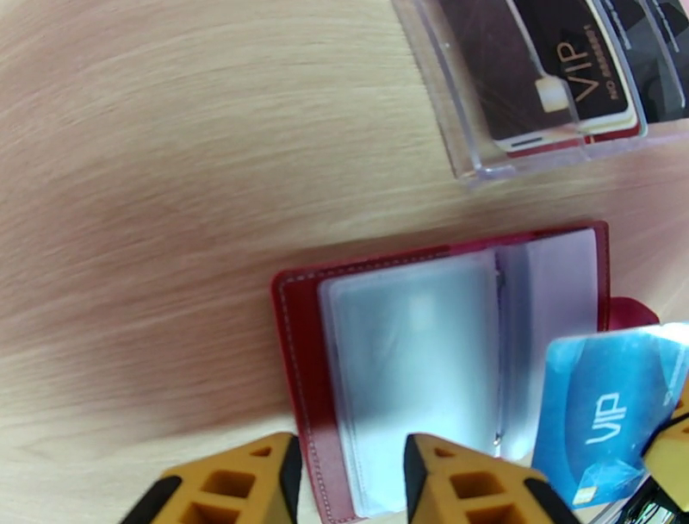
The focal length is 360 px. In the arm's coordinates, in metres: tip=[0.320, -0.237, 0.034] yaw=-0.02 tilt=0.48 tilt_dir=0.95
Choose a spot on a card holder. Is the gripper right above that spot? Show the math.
Card holder: at (357, 322)
Spot straight below the gripper: (336, 415)
Offset right in the picture ≈ 0.006 m
Offset up in the picture ≈ 0.031 m
Picture right, in the arm's axes = (cos(yaw), sin(yaw)) = (cos(-0.02), sin(-0.02)) = (1.000, -0.020)
Picture up, in the arm's axes = (-sin(yaw), cos(yaw)) = (0.020, 1.000)
Move = offset right × picture right + offset up × picture up = 0.006 × (1.000, -0.020) + 0.031 × (0.020, 1.000) = (0.007, 0.031) m
Target = tip + move = (0.320, -0.237) + (0.007, 0.031) = (0.327, -0.206) m
Distance to move = √(0.007² + 0.031²) = 0.032 m
Lined up (within 0.02 m)? 0.032 ≥ 0.02, so no
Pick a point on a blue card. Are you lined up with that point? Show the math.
Blue card: at (613, 384)
Spot straight below the gripper: (336, 415)
Offset right in the picture ≈ 0.078 m
Offset up in the picture ≈ 0.013 m
Picture right, in the arm's axes = (cos(yaw), sin(yaw)) = (cos(-0.02), sin(-0.02)) = (1.000, -0.020)
Picture up, in the arm's axes = (-sin(yaw), cos(yaw)) = (0.020, 1.000)
Move = offset right × picture right + offset up × picture up = 0.078 × (1.000, -0.020) + 0.013 × (0.020, 1.000) = (0.078, 0.011) m
Target = tip + move = (0.320, -0.237) + (0.078, 0.011) = (0.398, -0.226) m
Distance to move = √(0.078² + 0.011²) = 0.079 m
Lined up (within 0.02 m)? 0.079 ≥ 0.02, so no
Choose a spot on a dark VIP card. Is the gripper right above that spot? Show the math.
Dark VIP card: at (565, 31)
Spot straight below the gripper: (336, 415)
Offset right in the picture ≈ 0.062 m
Offset up in the picture ≈ 0.122 m
Picture right, in the arm's axes = (cos(yaw), sin(yaw)) = (cos(-0.02), sin(-0.02)) = (1.000, -0.020)
Picture up, in the arm's axes = (-sin(yaw), cos(yaw)) = (0.020, 1.000)
Move = offset right × picture right + offset up × picture up = 0.062 × (1.000, -0.020) + 0.122 × (0.020, 1.000) = (0.064, 0.121) m
Target = tip + move = (0.320, -0.237) + (0.064, 0.121) = (0.384, -0.116) m
Distance to move = √(0.064² + 0.121²) = 0.137 m
Lined up (within 0.02 m)? 0.137 ≥ 0.02, so no
